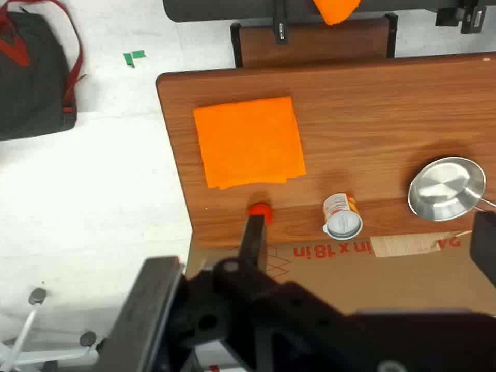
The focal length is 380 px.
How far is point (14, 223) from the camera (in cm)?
158.6
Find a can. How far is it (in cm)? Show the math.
Location: (343, 217)
Endpoints: (342, 240), (343, 193)
Size in the image = sqrt((343 - 342)^2 + (240 - 193)^2) = 47 px
Physical size ≈ 8.2 cm
Distance = focal length * physical size / size in the image = 380 * 8.2 / 47 = 66.3 cm
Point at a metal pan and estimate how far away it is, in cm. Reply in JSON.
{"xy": [446, 189], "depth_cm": 66.1}
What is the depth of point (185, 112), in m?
0.595
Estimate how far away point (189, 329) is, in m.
0.107
